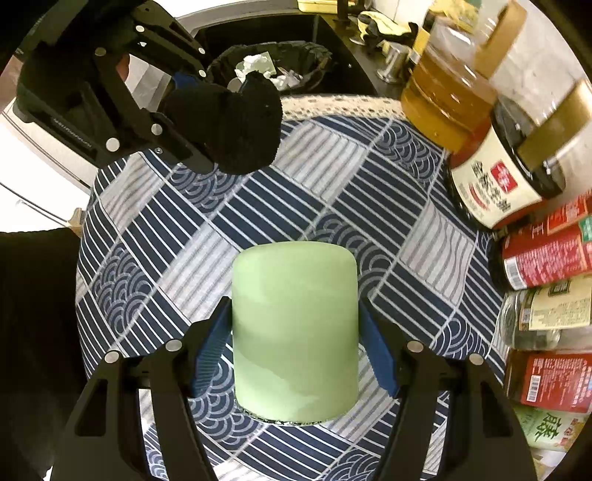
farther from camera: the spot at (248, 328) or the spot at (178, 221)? the spot at (178, 221)
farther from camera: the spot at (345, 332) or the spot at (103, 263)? the spot at (103, 263)
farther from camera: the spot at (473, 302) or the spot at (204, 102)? the spot at (473, 302)
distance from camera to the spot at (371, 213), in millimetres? 187 mm
